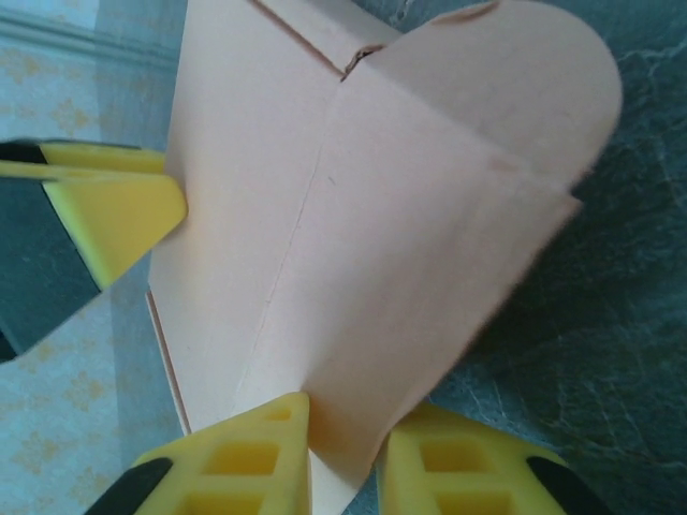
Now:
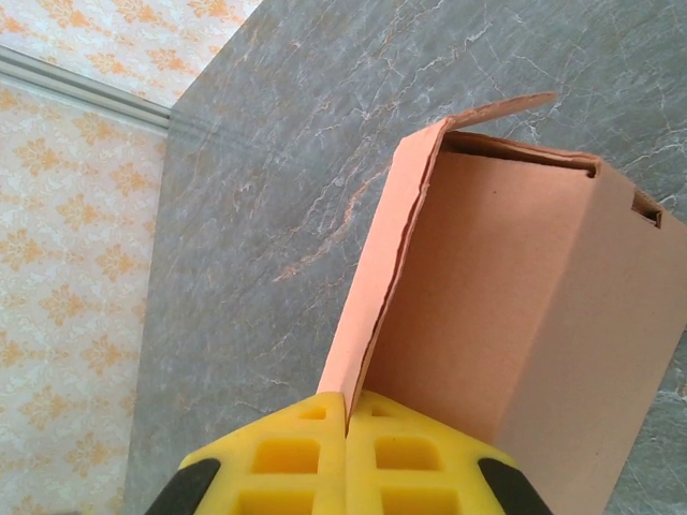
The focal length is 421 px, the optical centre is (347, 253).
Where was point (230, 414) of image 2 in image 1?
hidden
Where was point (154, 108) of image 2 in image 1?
[77, 33]
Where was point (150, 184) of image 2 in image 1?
[96, 119]
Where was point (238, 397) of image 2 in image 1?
hidden
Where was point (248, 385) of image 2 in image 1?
hidden
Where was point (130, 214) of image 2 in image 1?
hidden
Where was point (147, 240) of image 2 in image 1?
hidden
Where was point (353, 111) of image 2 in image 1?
out of view
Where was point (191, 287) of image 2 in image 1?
hidden
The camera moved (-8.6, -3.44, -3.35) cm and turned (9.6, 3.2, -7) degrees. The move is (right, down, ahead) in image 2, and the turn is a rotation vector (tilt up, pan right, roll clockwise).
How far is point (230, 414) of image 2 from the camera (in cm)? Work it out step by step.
Match in image 1: hidden, so can't triangulate
Depth by eye ≈ 36.5 cm
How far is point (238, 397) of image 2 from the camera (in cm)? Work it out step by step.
Match in image 1: hidden, so can't triangulate
Depth by eye ≈ 35.8 cm
